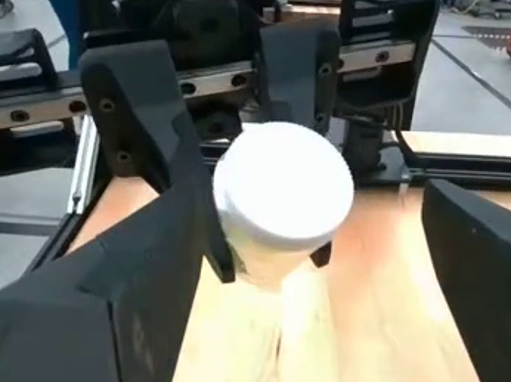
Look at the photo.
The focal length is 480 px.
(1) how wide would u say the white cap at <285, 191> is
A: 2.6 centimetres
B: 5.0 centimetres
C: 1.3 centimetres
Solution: A: 2.6 centimetres
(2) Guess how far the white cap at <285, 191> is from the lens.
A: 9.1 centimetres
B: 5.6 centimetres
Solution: A: 9.1 centimetres
